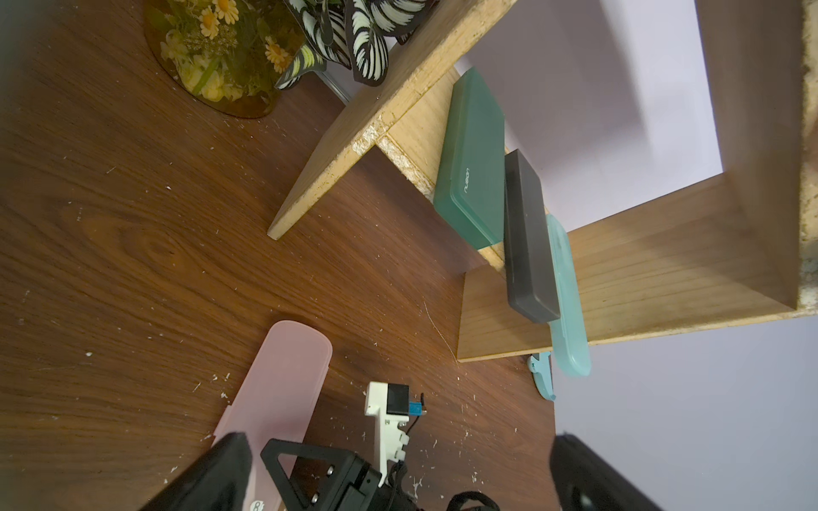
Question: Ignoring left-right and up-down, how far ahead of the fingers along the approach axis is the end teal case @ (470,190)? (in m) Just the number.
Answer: 0.180

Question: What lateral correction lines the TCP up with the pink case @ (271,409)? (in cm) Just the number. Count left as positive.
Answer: 14.0

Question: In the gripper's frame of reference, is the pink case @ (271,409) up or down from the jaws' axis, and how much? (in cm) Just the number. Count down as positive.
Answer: 15.4

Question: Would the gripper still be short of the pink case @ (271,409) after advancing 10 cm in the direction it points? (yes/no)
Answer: Yes

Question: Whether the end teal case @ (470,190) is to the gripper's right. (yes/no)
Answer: Yes

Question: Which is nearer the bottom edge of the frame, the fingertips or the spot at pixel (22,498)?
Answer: The spot at pixel (22,498)

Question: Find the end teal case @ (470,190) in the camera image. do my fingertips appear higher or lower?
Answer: Lower

